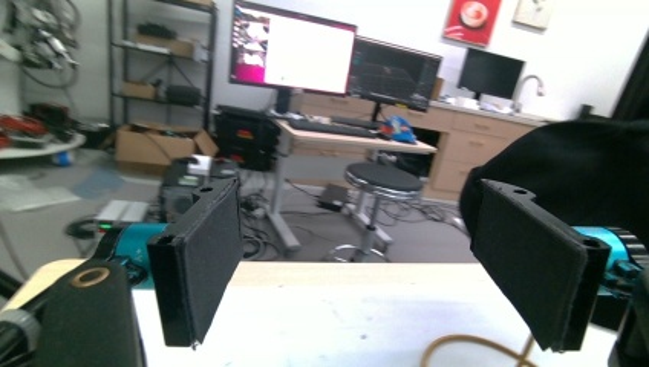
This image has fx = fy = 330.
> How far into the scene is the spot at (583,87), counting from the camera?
Approximately 3.25 m
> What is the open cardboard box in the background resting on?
The open cardboard box is resting on the grey floor.
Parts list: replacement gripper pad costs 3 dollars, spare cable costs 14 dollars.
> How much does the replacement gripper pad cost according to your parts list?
The replacement gripper pad costs 3 dollars.
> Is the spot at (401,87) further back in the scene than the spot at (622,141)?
Yes
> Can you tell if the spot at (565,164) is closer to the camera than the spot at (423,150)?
Yes
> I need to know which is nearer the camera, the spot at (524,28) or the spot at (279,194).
The spot at (279,194)
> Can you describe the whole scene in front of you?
You are looking across a light-coloured tabletop, with two dark gripper pads in the foreground. Beyond it is a cluttered workspace with monitors, a desk, a stool, shelves and loose cables on the floor. Wooden cabinets with a sink tap and pictures on a white wall are at the back.
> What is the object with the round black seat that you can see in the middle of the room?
It is a stool with metal legs.
